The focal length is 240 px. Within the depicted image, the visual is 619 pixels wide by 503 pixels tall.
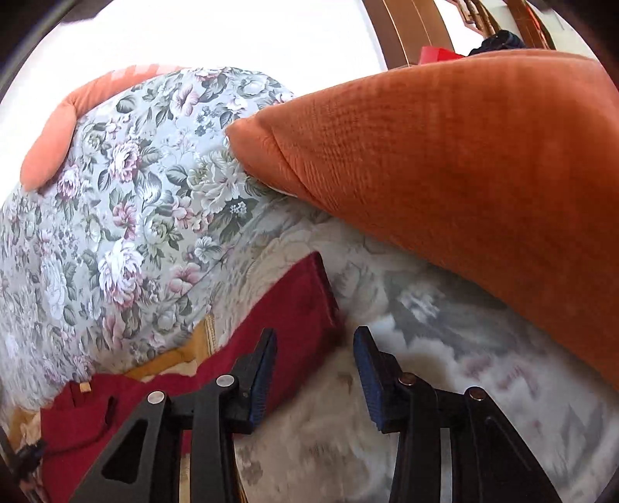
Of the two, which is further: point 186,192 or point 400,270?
point 186,192

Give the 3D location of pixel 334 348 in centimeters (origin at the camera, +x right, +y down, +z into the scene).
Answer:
(1.4, 4.3, 13.6)

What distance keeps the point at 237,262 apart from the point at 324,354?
22.5 cm

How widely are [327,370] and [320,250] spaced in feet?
0.342

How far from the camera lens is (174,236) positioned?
34.6 centimetres

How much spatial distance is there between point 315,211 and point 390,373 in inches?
7.85

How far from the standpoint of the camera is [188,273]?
1.156ft

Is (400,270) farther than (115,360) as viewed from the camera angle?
No

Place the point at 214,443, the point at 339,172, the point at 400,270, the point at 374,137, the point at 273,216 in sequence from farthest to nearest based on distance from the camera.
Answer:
the point at 273,216, the point at 400,270, the point at 339,172, the point at 374,137, the point at 214,443

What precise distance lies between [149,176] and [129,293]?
210 millimetres

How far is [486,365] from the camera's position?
0.256 feet

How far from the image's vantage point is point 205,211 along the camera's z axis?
1.156 ft

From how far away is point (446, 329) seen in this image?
3.96 inches

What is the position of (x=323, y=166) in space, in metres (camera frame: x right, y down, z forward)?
(0.006, -0.055, 0.112)

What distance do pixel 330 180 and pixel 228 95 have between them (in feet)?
1.243

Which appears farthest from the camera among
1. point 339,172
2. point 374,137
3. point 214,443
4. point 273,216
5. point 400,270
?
point 273,216

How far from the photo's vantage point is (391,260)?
0.148 m

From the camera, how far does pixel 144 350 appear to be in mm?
353

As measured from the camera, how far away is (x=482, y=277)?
0.076 meters

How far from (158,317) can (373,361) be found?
394mm

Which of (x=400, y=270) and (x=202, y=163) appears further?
(x=202, y=163)

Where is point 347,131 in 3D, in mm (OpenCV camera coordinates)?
(15, -59, 85)

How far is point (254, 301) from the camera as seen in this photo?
9.32 inches
